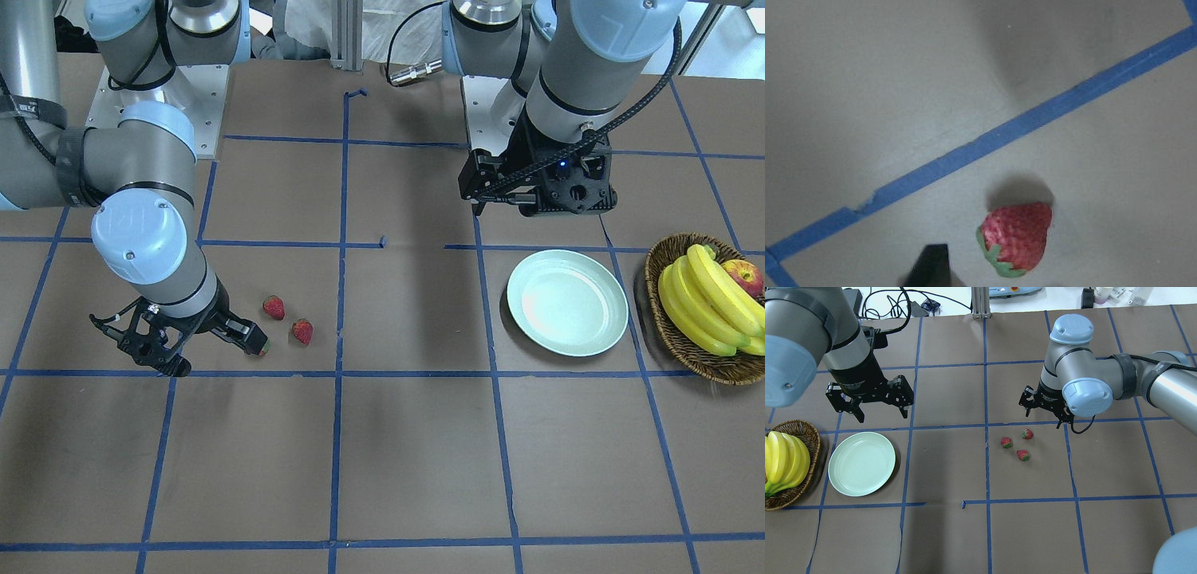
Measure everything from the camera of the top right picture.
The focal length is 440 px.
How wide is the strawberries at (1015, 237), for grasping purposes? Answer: 3.0 cm
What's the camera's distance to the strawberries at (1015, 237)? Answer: 19.2 cm
